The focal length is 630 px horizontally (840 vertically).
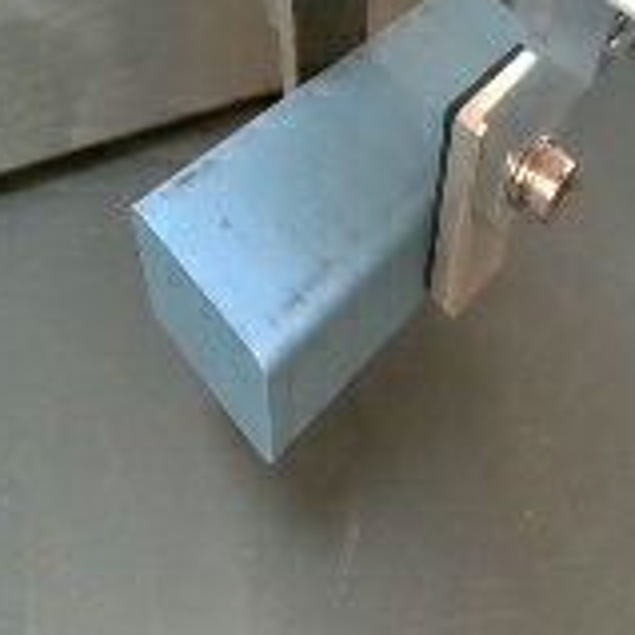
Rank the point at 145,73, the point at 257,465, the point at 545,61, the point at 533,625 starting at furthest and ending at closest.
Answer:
the point at 145,73, the point at 257,465, the point at 533,625, the point at 545,61

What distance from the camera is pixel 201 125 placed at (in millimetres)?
237

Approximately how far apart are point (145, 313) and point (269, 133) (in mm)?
73

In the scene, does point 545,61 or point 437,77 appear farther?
point 437,77

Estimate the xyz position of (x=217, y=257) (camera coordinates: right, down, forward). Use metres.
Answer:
(-0.019, -0.009, 0.123)

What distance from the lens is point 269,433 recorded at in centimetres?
12.1

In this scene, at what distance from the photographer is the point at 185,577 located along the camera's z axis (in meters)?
0.151

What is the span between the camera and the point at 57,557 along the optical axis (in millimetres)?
155

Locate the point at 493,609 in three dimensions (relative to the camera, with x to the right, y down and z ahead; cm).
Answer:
(4.1, 5.1, 14.3)

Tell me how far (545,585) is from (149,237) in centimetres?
10.8

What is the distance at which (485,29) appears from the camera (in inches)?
6.43

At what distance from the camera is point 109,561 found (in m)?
0.154

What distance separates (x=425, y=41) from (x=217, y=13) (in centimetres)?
9.7

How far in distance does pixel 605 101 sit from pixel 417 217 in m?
0.146

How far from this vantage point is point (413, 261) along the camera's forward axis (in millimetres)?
137

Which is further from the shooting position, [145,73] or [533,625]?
[145,73]

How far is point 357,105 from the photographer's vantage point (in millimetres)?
146

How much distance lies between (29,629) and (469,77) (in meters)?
0.143

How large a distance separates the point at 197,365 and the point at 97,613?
0.051m

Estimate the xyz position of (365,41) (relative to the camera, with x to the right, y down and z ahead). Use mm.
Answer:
(12, -53, 159)

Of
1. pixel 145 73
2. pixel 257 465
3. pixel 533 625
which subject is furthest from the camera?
pixel 145 73

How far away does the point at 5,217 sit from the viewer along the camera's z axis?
217mm

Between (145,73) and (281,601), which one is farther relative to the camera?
(145,73)
